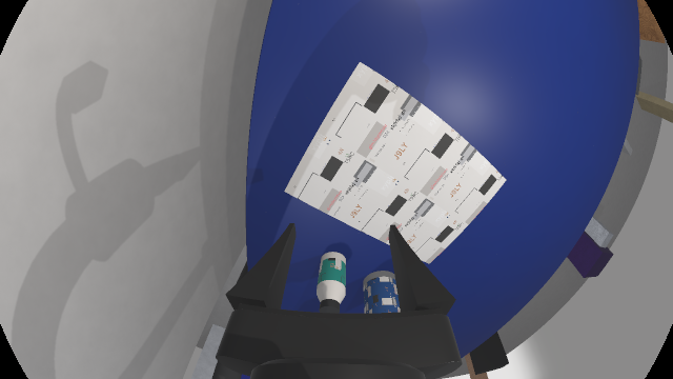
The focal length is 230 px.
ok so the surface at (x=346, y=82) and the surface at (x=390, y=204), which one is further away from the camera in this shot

surface at (x=390, y=204)

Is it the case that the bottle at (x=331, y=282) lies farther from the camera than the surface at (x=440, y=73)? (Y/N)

Y

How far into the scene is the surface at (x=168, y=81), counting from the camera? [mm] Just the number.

362

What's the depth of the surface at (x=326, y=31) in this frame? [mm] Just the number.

226

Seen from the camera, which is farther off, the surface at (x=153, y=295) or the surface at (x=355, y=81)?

surface at (x=153, y=295)

